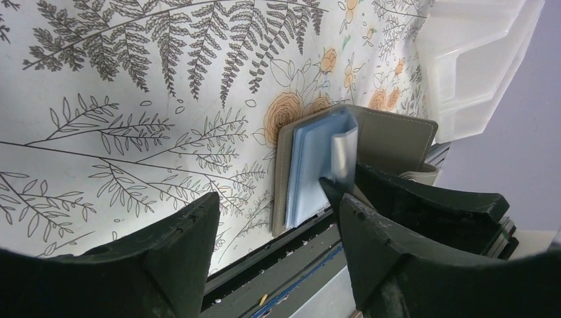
pixel [296, 77] depth from viewpoint	8 inches
the holder at [317, 165] vs pixel [190, 167] closest	pixel [190, 167]
pixel [371, 175] to the holder at [317, 165] dist	2 inches
sensor-to-pixel [487, 216] distance	7 inches
farther from lens, pixel [356, 75] or pixel [458, 200]	pixel [356, 75]
